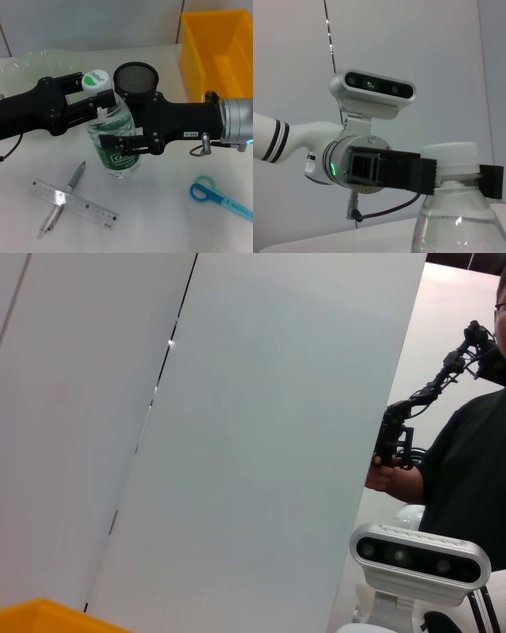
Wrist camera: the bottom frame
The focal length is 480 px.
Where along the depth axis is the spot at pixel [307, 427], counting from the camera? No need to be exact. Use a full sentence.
Relative to the camera, the spot at pixel [307, 427] sits at a depth of 835 mm.
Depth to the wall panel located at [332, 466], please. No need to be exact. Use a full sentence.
Along the camera's viewing axis, the wall panel located at [332, 466] is 828 mm out.
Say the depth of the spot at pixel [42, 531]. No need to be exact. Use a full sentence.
The camera sees the spot at pixel [42, 531] at a depth of 617 mm.
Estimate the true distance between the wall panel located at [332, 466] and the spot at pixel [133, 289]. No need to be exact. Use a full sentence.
A string stretched from the wall panel located at [332, 466] to the spot at pixel [133, 289] would measure 426 mm.
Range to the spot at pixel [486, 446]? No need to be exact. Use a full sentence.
The scene depth at the spot at pixel [486, 446] is 1040 mm.
